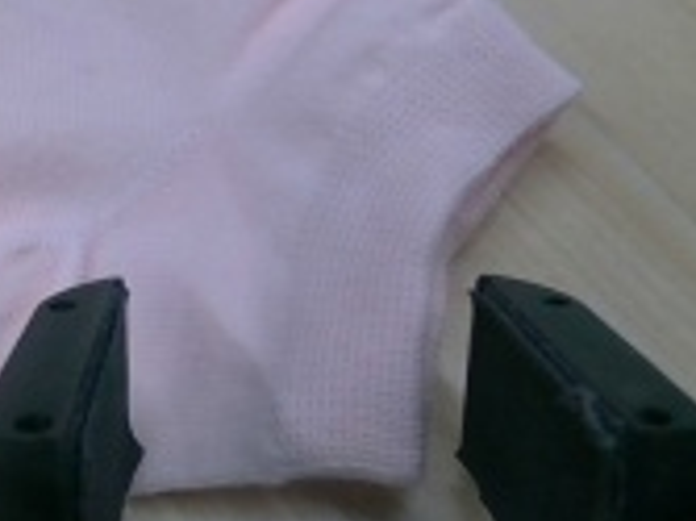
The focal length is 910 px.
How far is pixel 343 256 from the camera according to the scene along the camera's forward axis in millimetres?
100

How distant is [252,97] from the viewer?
0.12 meters

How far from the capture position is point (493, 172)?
0.11 metres

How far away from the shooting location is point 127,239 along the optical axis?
0.10 meters

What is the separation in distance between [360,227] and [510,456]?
1.19 inches

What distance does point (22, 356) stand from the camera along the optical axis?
0.08 m

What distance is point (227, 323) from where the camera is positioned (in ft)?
0.31

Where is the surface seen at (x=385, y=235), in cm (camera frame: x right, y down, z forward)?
(0.4, -0.3, 10.1)

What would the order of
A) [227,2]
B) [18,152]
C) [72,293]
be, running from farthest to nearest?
1. [227,2]
2. [18,152]
3. [72,293]

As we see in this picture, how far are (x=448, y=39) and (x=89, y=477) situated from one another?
0.08m

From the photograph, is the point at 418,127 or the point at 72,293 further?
the point at 418,127

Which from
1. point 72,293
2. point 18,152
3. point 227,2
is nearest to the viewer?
point 72,293

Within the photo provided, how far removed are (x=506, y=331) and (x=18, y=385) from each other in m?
0.04

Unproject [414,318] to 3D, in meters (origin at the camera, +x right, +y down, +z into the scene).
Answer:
(0.007, 0.006, 0.096)

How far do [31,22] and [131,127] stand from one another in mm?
30

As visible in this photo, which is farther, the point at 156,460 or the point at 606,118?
the point at 606,118

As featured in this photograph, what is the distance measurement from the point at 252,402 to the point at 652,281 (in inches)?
2.61

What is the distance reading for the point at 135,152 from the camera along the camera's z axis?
0.11 m

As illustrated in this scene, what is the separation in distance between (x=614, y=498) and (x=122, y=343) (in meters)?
0.05

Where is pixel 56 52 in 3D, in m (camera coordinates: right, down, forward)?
(-0.041, -0.029, 0.125)

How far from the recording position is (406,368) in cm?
9.3

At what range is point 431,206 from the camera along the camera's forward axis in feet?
0.34
